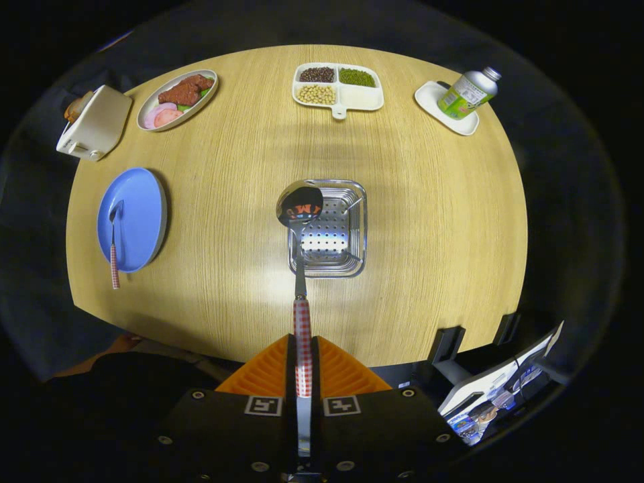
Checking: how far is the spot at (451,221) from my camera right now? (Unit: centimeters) About 29 cm
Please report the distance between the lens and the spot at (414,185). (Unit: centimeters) About 29 cm
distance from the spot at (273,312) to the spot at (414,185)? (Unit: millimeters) About 297 mm
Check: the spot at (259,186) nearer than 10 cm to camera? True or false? False
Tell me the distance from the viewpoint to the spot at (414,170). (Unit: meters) About 0.29 m
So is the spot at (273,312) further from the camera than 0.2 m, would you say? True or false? True
